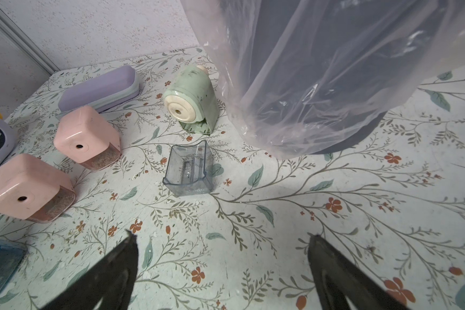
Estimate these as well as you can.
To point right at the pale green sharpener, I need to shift 4.9 centimetres left and 3.8 centimetres up.
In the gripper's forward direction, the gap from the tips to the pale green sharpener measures 17.3 centimetres.
